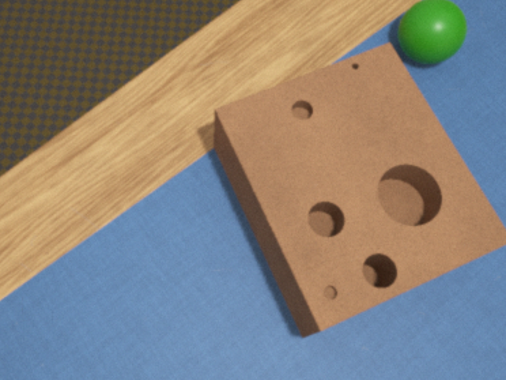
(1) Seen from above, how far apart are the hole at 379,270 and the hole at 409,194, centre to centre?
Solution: 59 mm
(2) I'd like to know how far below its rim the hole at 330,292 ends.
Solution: 5 mm
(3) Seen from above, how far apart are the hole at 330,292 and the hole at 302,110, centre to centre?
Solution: 133 mm
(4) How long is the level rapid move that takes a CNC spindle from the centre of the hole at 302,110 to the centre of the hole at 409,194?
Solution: 97 mm
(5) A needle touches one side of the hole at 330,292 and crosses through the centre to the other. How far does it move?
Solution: 9 mm
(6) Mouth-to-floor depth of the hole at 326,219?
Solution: 25 mm
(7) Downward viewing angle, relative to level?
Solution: 71 deg
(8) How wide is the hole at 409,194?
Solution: 45 mm
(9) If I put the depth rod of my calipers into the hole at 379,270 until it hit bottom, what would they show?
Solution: 40 mm
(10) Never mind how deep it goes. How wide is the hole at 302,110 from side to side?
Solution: 16 mm
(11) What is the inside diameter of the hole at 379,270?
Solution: 23 mm
